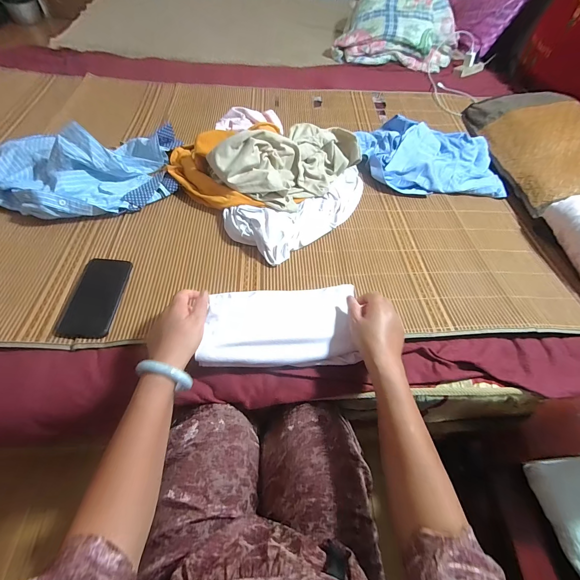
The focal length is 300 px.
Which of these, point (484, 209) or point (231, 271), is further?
point (484, 209)

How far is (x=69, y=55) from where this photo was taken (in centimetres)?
112.9

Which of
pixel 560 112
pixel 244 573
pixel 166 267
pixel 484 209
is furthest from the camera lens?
pixel 560 112

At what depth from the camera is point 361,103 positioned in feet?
3.47

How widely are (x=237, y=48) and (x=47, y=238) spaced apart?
1.21 metres

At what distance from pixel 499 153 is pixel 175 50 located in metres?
1.29

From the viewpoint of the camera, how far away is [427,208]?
0.78 metres

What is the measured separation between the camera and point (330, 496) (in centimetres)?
42.9

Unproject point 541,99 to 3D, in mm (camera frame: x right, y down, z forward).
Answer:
(796, -603, 941)

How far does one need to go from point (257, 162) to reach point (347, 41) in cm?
98.8

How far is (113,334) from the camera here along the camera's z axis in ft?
1.66

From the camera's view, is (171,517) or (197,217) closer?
(171,517)

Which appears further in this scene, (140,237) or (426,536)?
(140,237)

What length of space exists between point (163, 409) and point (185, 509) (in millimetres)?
151

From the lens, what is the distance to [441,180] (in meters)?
0.81

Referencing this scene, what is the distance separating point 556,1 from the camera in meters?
1.04

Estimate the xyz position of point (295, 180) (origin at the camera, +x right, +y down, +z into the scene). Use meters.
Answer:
(0.015, -0.278, 0.752)

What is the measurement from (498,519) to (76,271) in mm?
896

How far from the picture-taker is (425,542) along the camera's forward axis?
0.32 metres

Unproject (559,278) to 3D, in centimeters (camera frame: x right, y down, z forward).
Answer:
(59.5, -2.6, 65.7)

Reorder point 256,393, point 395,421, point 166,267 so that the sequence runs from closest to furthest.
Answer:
point 395,421 < point 256,393 < point 166,267

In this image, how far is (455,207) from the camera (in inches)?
30.84

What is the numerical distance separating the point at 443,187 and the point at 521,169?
0.698 ft
